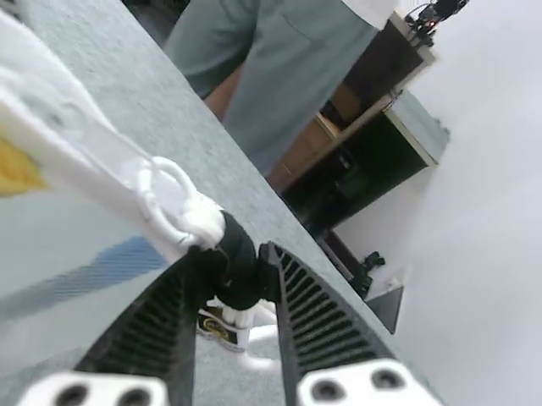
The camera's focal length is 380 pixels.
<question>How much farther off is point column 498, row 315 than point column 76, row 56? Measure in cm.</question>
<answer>37.2cm.</answer>
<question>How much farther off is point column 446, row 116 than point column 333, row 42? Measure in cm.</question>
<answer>78.3cm.</answer>
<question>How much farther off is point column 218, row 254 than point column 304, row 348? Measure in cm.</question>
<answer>2.8cm.</answer>
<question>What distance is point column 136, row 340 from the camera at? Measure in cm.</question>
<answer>8.7cm.</answer>
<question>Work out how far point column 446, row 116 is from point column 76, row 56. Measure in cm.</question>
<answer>136.1cm.</answer>
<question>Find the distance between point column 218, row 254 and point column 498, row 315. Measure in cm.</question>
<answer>82.9cm.</answer>
